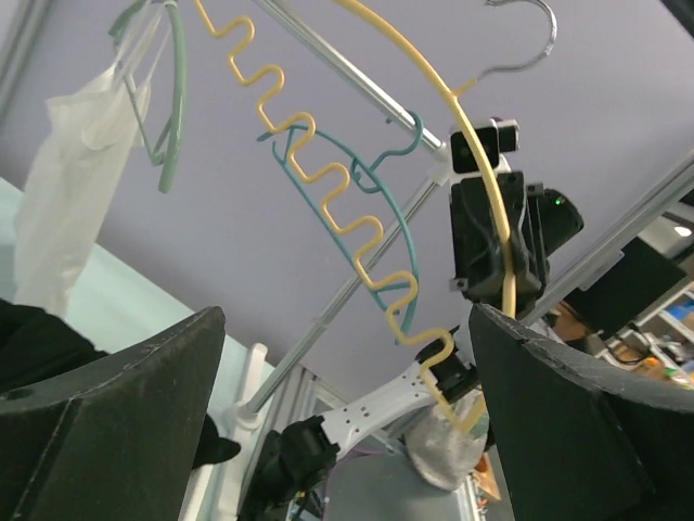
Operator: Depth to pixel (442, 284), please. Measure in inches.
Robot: About 33.1 in.
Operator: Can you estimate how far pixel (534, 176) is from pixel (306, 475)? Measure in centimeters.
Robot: About 62.3 cm, straight-line.
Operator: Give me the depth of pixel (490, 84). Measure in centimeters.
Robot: Approximately 70.7 cm.
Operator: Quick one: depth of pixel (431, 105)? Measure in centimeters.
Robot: That's 72.5 cm.
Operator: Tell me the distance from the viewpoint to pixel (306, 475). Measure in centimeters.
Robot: Its depth is about 59.0 cm.
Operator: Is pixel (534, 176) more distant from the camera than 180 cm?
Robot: No
